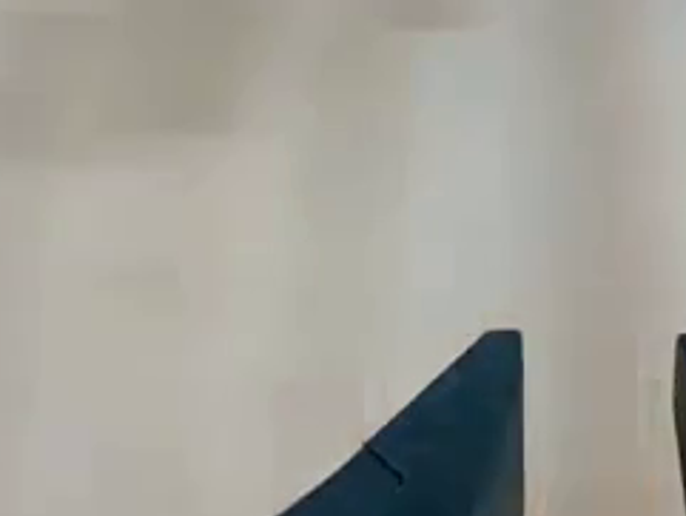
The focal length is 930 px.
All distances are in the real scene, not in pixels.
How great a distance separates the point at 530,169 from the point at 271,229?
0.109m

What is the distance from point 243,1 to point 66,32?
7.8cm

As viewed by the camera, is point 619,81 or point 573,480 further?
point 619,81

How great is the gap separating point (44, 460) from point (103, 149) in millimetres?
127

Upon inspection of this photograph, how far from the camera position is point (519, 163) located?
0.377 meters

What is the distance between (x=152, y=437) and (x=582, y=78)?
8.88 inches

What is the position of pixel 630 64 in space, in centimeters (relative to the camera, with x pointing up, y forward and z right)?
(8.4, 38.2, 12.5)

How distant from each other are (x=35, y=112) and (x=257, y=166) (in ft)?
0.329

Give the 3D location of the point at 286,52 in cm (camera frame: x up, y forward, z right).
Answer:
(9.0, 41.0, -2.3)

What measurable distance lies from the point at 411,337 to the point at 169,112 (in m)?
0.144

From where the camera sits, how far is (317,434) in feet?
1.176

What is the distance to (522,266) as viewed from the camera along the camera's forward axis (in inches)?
14.34

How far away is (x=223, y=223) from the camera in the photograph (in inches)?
15.38

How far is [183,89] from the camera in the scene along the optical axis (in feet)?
1.354

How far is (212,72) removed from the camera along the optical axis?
1.355 feet

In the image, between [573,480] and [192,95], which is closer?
[573,480]

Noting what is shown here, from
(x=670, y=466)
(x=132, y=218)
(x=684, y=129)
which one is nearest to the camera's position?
(x=670, y=466)

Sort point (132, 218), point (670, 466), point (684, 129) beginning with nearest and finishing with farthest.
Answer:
1. point (670, 466)
2. point (684, 129)
3. point (132, 218)

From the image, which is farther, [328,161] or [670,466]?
[328,161]

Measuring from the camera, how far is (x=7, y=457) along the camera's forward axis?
0.376 m

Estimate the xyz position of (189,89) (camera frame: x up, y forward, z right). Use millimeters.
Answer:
(73, 412, -64)

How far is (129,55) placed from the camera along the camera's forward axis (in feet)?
1.383

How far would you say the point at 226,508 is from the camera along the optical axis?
356 mm
